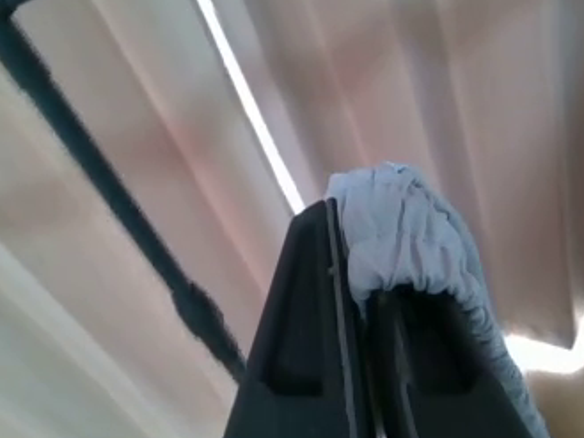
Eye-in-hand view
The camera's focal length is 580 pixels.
farther from camera (the spot at (194, 153) vs the spot at (82, 330)) ... spot at (82, 330)
the spot at (480, 144) depth (from camera) (inches) ... 28.9
depth of the spot at (229, 119) (inches) ... 25.2
the spot at (181, 380) rearward offset from the spot at (192, 82) (inches) ... 12.9
3D dist the spot at (194, 153) to the spot at (229, 119) (inches) ... 2.3
